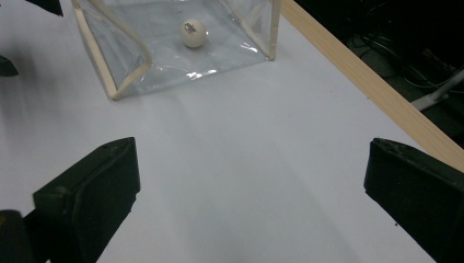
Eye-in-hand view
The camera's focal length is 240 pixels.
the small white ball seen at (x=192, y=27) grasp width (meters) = 0.038
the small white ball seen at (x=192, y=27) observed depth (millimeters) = 362
